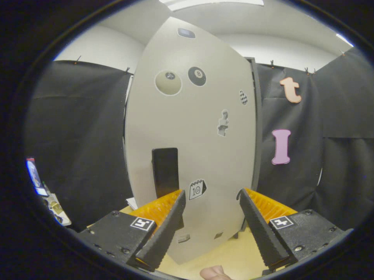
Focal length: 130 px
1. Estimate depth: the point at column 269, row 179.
32.1 in
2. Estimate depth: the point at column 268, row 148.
32.0 in
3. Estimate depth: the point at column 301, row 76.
25.0 in
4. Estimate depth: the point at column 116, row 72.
36.8 in
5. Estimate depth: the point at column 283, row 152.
29.9 in
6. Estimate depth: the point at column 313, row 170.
25.0 in
